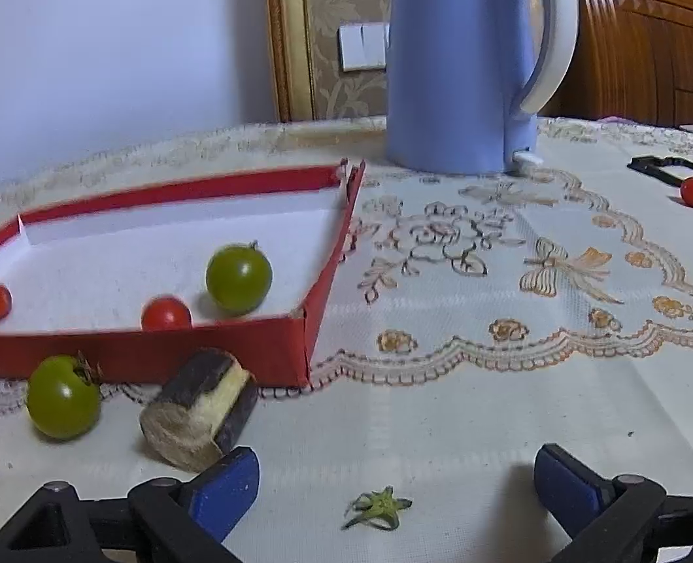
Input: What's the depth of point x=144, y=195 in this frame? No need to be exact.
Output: Roughly 14 in from the viewpoint.
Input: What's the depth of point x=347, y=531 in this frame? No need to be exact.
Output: Roughly 5 in from the viewpoint.
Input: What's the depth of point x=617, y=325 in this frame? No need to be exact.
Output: Roughly 8 in from the viewpoint.
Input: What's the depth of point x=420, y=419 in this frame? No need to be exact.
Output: Roughly 7 in from the viewpoint.
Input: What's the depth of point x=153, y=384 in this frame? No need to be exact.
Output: Roughly 8 in from the viewpoint.
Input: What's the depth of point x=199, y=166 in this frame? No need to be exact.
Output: Roughly 20 in from the viewpoint.
